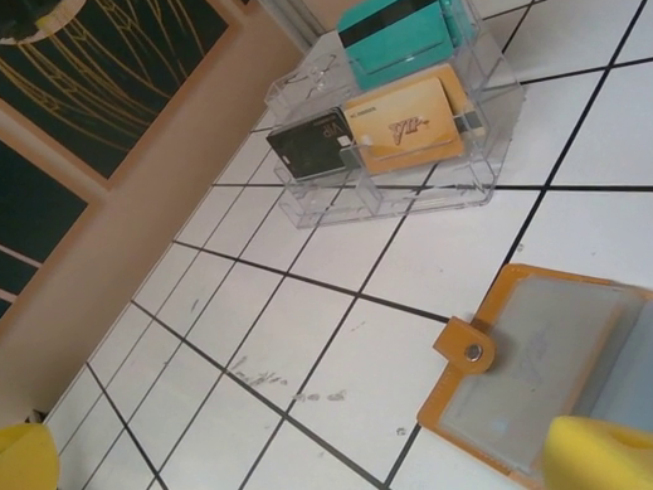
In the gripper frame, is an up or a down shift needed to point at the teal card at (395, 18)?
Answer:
up
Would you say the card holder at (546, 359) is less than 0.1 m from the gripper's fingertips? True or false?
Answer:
false
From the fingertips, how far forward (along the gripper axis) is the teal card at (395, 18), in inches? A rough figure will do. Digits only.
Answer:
12
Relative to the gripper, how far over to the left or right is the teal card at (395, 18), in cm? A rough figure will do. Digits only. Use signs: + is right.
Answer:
+7
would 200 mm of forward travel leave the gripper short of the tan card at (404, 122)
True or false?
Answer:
true
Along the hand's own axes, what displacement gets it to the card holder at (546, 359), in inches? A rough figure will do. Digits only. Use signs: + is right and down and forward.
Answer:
+5, +3, +5
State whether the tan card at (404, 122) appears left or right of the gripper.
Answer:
right
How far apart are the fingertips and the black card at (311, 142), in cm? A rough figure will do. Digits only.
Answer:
35
